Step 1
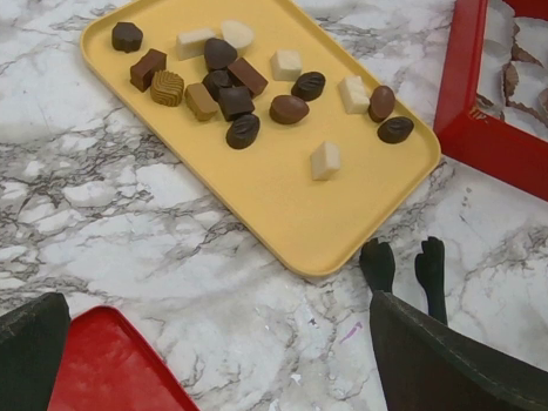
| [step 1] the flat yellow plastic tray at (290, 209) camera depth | 17.4 inches |
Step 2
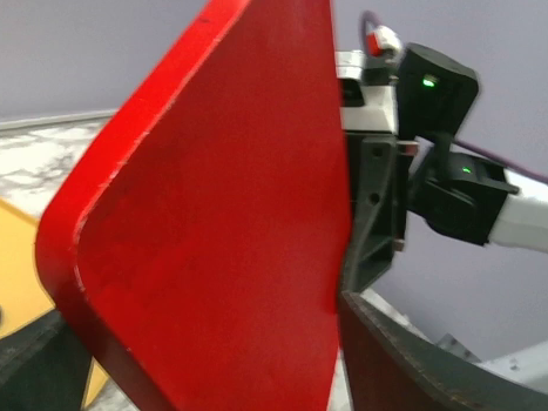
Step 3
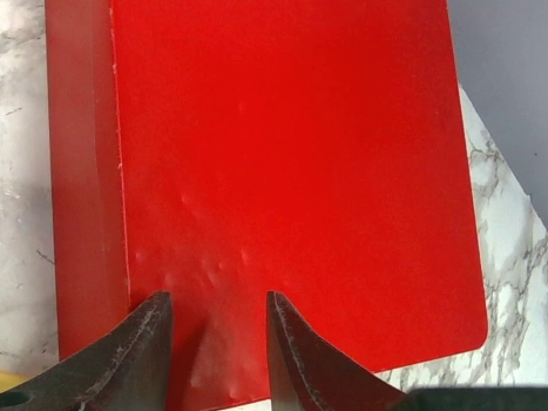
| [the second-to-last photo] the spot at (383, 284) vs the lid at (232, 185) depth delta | 31.0 inches |
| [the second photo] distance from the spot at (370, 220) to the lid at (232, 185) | 7.9 inches |
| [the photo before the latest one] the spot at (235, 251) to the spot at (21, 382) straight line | 4.0 inches |
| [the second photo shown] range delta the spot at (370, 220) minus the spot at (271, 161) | 5.9 inches |
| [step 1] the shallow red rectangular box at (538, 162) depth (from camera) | 19.7 inches |
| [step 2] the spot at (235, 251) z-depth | 7.2 inches |
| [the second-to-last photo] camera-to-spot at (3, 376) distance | 3.3 inches |
